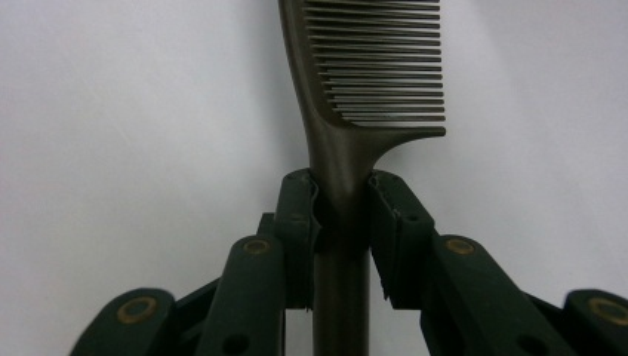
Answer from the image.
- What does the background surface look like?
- Plain and whitish
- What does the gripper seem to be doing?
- Gripping a comb by its handle
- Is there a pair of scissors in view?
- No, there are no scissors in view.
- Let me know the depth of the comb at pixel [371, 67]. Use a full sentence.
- The estimated depth of the comb at pixel [371, 67] from the camera is 0.083 metres.
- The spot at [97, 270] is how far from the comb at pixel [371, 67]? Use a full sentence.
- Between the comb at pixel [371, 67] and the spot at [97, 270], the distance is 0.117 metres.
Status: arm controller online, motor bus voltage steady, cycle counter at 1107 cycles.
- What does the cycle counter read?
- 1107 cycles
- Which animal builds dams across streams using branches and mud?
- The beaver
